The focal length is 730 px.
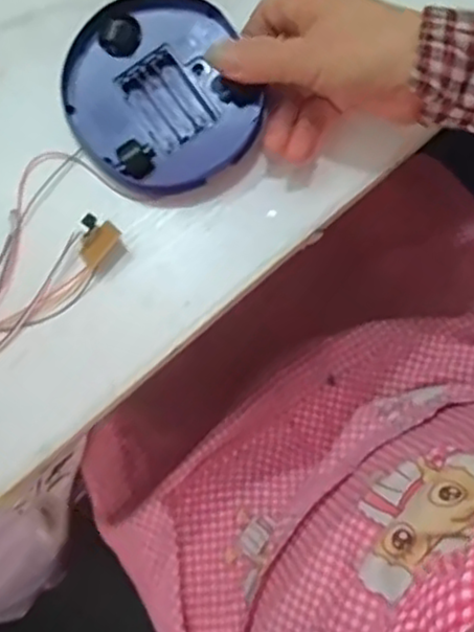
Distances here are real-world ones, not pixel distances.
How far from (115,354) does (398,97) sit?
0.650 feet

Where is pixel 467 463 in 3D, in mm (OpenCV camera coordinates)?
(122, 76, 396)

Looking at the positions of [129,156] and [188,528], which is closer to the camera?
[129,156]

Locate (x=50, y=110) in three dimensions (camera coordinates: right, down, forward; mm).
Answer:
(-108, -119, 415)

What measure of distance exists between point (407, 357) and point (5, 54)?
0.369 metres

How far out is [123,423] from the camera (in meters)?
0.582

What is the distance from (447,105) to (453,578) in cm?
20.9

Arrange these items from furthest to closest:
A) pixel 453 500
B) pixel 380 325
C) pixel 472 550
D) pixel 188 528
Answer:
pixel 380 325 > pixel 188 528 > pixel 453 500 > pixel 472 550

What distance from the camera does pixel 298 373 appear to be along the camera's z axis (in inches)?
23.54

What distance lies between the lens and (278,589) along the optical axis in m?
0.466

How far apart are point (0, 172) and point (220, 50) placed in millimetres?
143

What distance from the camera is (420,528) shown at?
0.382m

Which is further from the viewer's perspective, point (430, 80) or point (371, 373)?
point (371, 373)

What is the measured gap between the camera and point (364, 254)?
59.9cm

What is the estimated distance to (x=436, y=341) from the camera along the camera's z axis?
57.6 centimetres

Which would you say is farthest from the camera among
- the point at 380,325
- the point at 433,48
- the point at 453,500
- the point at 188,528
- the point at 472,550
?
the point at 380,325

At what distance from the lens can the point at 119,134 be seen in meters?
0.397

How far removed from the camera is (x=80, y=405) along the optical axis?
39.1 centimetres

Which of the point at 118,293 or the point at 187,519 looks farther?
the point at 187,519

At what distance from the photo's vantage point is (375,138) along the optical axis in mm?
408

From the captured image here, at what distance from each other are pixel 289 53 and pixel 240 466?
1.035ft

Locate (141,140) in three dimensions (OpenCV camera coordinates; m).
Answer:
(-0.053, -0.097, 0.398)
